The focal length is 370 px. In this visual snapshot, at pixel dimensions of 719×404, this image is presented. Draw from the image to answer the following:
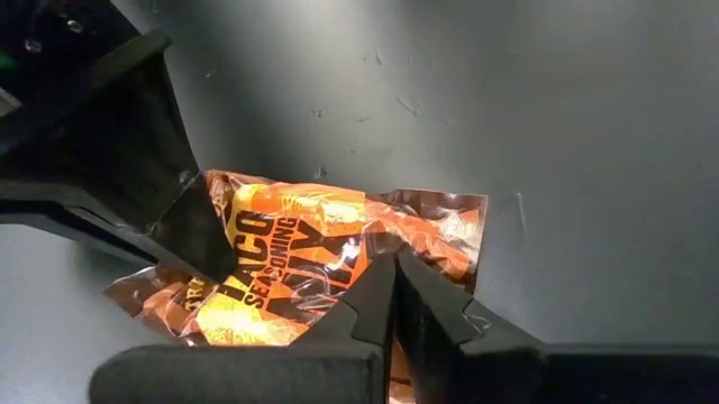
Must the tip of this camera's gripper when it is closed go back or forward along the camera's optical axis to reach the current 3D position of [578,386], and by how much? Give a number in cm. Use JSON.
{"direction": "back", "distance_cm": 7.4}

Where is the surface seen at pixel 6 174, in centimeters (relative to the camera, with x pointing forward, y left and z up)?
(7.7, 7.6, 0.7)

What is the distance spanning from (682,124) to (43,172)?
0.198m

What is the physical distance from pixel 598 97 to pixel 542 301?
0.273 feet

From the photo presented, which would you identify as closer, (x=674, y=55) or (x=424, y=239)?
(x=424, y=239)

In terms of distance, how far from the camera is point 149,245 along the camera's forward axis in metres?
0.104

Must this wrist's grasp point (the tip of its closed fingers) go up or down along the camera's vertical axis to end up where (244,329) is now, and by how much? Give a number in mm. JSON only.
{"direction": "down", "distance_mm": 20}

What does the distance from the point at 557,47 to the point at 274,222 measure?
135mm

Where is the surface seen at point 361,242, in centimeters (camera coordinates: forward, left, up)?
(11.4, 0.1, -1.2)

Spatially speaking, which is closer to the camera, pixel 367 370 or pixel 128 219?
pixel 367 370

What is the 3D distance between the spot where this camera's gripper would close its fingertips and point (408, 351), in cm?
2.8

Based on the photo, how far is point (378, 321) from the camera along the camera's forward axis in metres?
0.065

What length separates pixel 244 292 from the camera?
119 mm

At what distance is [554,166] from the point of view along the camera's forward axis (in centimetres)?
13.8

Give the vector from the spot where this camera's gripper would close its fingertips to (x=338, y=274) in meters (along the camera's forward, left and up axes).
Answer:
(0.004, 0.018, -0.002)

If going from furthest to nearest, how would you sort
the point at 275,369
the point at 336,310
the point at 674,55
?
1. the point at 674,55
2. the point at 336,310
3. the point at 275,369

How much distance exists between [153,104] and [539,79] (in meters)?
0.140

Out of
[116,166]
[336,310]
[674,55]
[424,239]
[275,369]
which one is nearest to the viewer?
[275,369]

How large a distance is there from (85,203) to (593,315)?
156 mm

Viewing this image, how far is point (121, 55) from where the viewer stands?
0.285ft

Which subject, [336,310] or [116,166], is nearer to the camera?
[336,310]

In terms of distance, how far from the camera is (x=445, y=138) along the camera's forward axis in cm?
14.8

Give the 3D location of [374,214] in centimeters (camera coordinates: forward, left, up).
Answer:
(11.5, -0.4, -0.3)

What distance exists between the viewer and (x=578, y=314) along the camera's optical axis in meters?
0.122

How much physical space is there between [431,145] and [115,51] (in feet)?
0.353

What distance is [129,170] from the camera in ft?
0.303

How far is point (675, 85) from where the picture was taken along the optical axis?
0.137 metres
